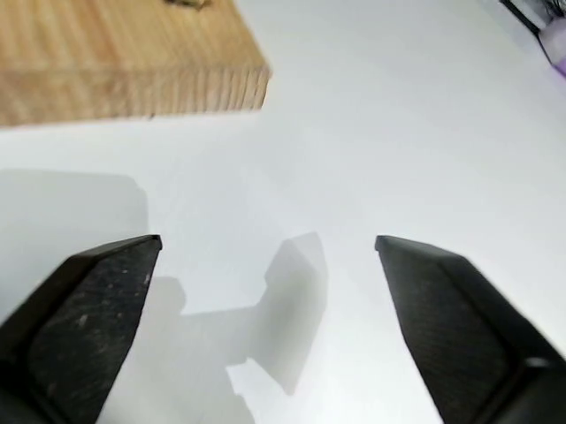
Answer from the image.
<question>Check: pixel 211,371 nearer than 0.2 metres to camera? Write 1 for yes and 0 for no.</question>
<answer>1</answer>
<question>How far away does pixel 409,260 sit from the point where this was shot? I need it in m.</question>
<answer>Maybe 0.079 metres.</answer>
<question>How far into the scene is pixel 92,166, counting from the camera? I need it in m.</question>
<answer>About 0.115 metres.</answer>
<question>Does pixel 219,43 lie farther from the camera than pixel 80,215? Write 1 for yes and 0 for no.</question>
<answer>1</answer>
<question>distance camera pixel 133,214
I need it in m.</question>
<answer>Somewhere near 0.114 metres.</answer>
<question>i need the depth for pixel 255,245
I need it in m.</question>
<answer>Approximately 0.127 metres.</answer>
